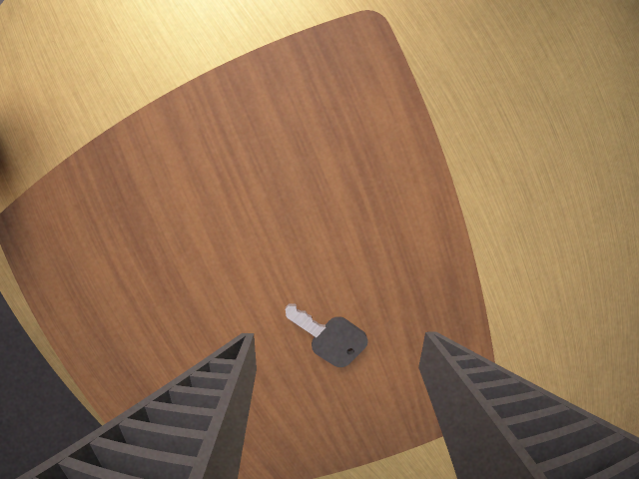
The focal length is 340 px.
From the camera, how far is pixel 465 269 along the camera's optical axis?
16.5 centimetres

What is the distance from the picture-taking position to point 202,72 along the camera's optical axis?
0.457ft

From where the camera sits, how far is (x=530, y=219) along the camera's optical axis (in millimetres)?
161

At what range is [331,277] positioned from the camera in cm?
16.3

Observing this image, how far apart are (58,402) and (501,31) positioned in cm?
70.5

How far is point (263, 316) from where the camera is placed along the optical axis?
6.58 inches

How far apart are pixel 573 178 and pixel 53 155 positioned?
293mm

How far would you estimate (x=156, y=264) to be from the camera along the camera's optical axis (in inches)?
6.26

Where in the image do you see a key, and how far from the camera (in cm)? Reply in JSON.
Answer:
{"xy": [330, 336], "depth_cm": 16.7}

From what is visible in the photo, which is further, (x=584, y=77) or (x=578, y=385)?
(x=578, y=385)

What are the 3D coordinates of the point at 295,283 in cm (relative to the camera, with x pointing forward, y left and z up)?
(16.4, 1.2, -2.1)

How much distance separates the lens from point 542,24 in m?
0.14

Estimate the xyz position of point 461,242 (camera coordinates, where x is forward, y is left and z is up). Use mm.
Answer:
(162, -72, -2)

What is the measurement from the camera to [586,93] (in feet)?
0.48

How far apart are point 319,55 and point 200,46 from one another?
0.185 ft

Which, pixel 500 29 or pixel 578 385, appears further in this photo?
pixel 578 385

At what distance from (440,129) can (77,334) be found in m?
0.24
